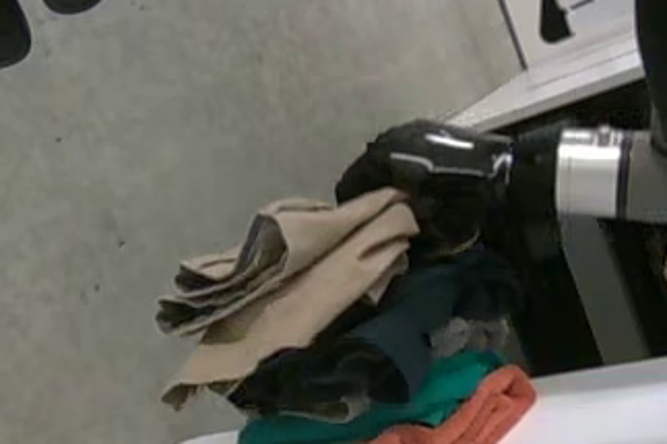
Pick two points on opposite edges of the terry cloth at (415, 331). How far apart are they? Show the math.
True size ~ 20.3 cm
Edge pixels: (285, 411), (512, 272)
Size in pixels = sqrt((512 - 285)**2 + (411 - 272)**2) = 266 px
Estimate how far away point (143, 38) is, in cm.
111.4
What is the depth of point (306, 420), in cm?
63.1
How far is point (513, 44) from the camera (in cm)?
262.3
